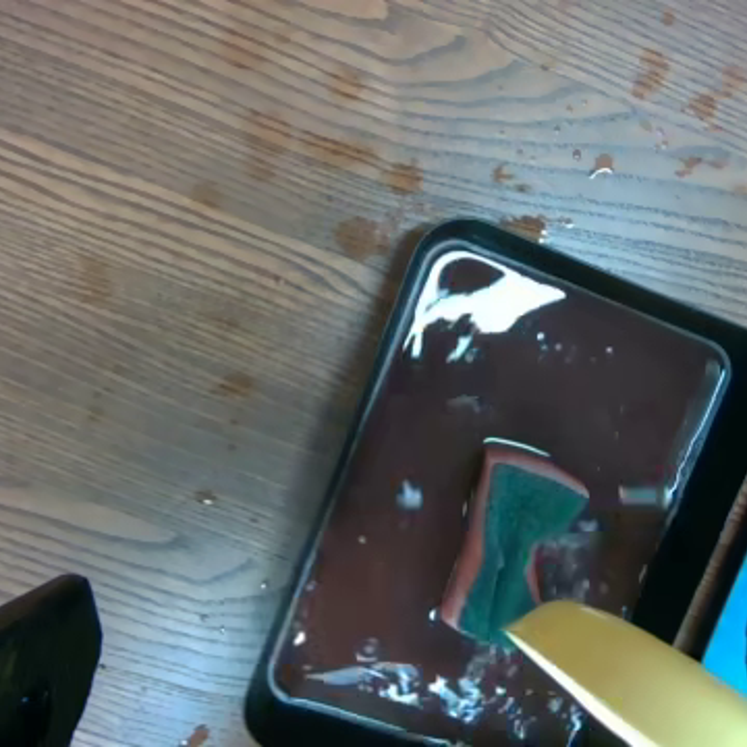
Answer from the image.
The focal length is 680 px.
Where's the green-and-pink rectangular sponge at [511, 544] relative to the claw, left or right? right
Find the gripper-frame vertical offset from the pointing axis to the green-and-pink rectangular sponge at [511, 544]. down by 148 mm
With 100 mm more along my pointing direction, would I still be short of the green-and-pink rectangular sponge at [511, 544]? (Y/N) Y
